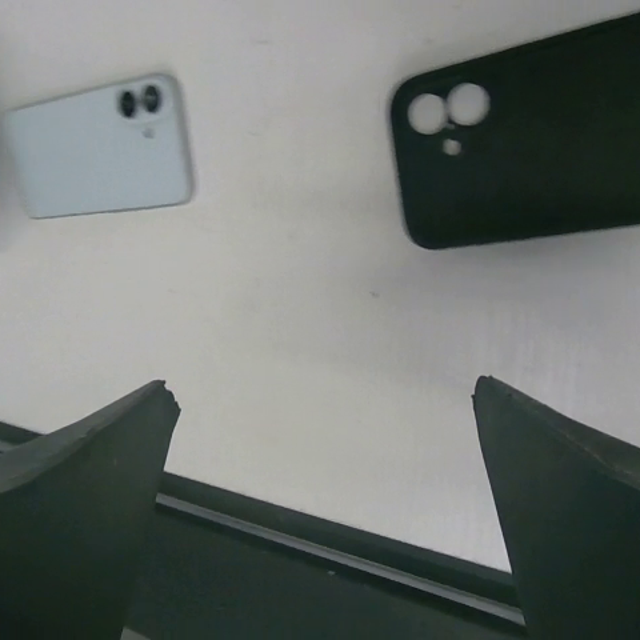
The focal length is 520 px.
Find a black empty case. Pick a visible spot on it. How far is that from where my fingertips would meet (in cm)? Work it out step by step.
Where the fingertips would meet: at (323, 388), depth ≈ 14.9 cm
Black empty case: at (580, 127), depth ≈ 20.2 cm
Forward = object depth - fingertip depth = 20.2 - 14.9 = 5.3 cm
Right of the fingertips ≈ 10.0 cm
Down from the fingertips ≈ -9.6 cm
Distance = √(forward² + right² + down²) = √(5.3² + 10.0² + (-9.6)²) = 14.8 cm
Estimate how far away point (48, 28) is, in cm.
31.1
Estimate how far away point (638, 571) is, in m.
0.07
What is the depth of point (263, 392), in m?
0.31
